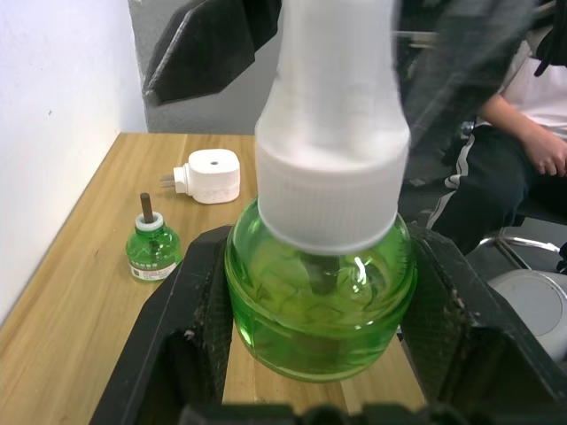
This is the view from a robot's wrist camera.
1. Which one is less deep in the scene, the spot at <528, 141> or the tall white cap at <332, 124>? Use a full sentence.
Measured from the camera, the closer of the spot at <528, 141> and the tall white cap at <332, 124> is the tall white cap at <332, 124>.
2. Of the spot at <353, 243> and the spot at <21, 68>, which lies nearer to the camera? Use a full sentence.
In the comparison between the spot at <353, 243> and the spot at <21, 68>, the closer to the camera is the spot at <353, 243>.
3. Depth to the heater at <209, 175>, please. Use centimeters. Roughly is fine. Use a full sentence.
Relative to the camera, the heater at <209, 175> sits at a depth of 37 cm.
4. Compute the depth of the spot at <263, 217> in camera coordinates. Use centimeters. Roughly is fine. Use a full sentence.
The z-distance from the camera to the spot at <263, 217> is 7 cm.
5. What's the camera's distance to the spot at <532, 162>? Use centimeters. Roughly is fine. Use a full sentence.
The distance from the camera to the spot at <532, 162> is 93 cm.
